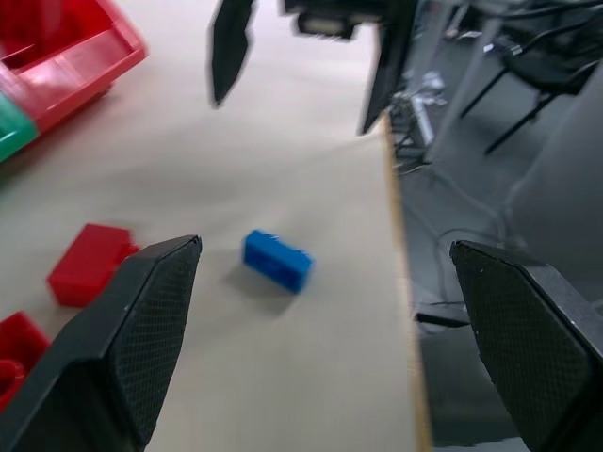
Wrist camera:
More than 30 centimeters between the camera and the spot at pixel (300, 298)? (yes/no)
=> no
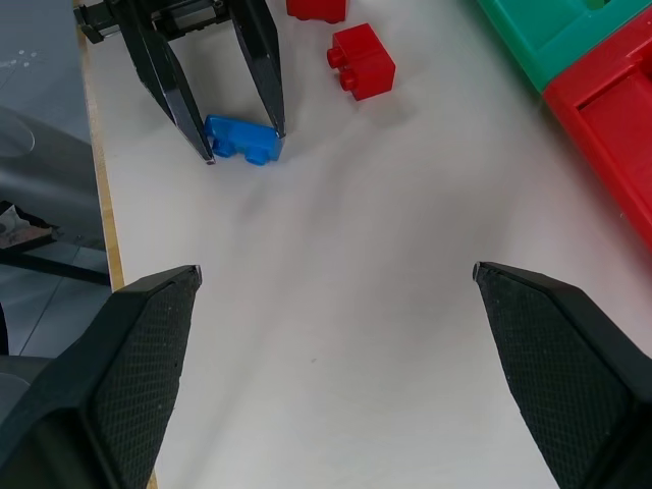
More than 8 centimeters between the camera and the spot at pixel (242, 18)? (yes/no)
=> yes
